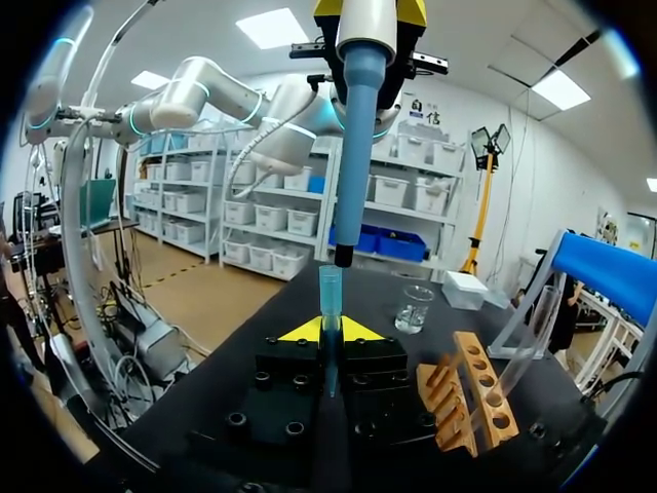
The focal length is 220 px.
Input: Please give distance of the surface at (x=298, y=244) from the surface at (x=465, y=77). Reply in plain English.
Output: Somewhere around 279 cm.
Input: What's the range from the camera to the surface at (x=430, y=137)? Reply in plain English.
Output: It's roughly 202 cm from the lens.
Input: is the surface at (x=430, y=323) behind the surface at (x=298, y=244) depth-wise
(yes/no)
Output: no
Input: Check which of the surface at (x=229, y=345) and the surface at (x=465, y=77) is farther from the camera. Reply in plain English.
Output: The surface at (x=465, y=77), by depth.
